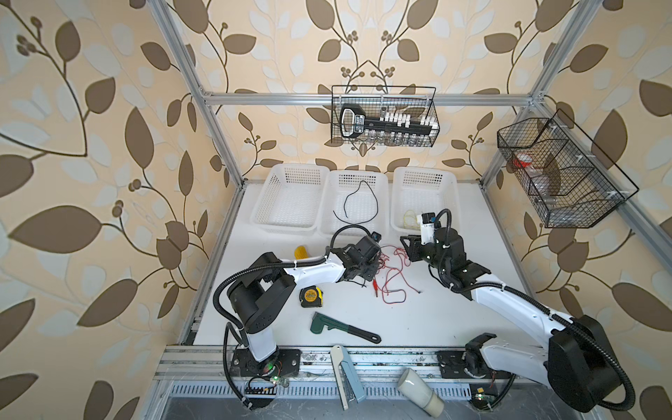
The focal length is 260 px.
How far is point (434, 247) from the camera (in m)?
0.66
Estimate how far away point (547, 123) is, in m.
0.83
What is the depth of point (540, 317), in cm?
46.1
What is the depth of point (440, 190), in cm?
115.9
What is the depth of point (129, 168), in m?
0.66
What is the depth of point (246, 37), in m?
0.81
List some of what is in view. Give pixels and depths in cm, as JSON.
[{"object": "red cable", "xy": [400, 270], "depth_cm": 93.8}, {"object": "yellow cable", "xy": [404, 215], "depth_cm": 108.0}, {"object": "black socket set holder", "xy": [354, 124], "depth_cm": 86.1}, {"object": "yellow black tape measure", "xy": [310, 296], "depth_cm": 85.4}, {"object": "green black pipe wrench", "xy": [319, 321], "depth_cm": 81.9}, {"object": "beige cylindrical roll", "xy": [410, 385], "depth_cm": 67.5}]
